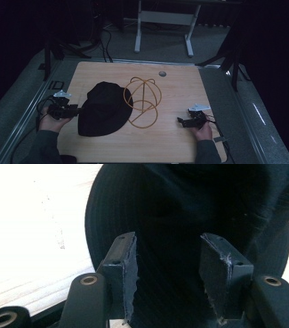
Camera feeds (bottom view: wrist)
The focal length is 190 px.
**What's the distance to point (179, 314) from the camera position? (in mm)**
188 millimeters

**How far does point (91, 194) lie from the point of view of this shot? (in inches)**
9.2 inches

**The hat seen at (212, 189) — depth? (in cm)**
11.8 centimeters

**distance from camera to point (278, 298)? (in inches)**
2.4 inches

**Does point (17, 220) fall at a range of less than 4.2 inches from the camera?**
No

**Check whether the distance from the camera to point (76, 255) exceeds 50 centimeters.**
No

